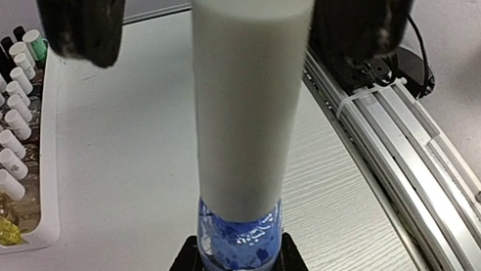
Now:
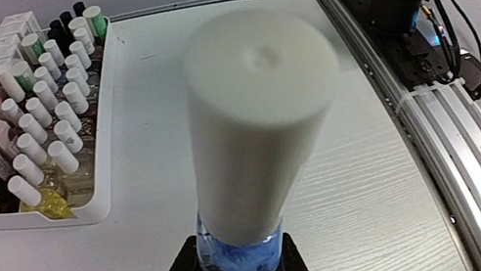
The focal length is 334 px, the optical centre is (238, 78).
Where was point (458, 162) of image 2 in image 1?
[401, 163]
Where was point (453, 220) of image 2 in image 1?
[400, 220]
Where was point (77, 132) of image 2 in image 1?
[22, 159]
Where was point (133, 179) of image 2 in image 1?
[79, 201]
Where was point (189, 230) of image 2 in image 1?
[135, 248]
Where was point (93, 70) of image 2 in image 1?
[35, 95]
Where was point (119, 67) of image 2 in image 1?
[61, 90]
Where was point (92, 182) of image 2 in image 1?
[39, 207]
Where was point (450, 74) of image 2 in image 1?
[390, 75]
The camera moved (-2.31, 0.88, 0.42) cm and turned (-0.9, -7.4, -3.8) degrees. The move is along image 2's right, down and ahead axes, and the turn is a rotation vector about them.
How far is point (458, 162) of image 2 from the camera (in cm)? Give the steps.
Match in image 1: (401, 163)
Lens distortion: too large to triangulate
Depth ≈ 27.7 cm
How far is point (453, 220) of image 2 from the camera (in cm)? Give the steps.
Match in image 1: (400, 220)
Lens distortion: too large to triangulate
Depth ≈ 24.6 cm
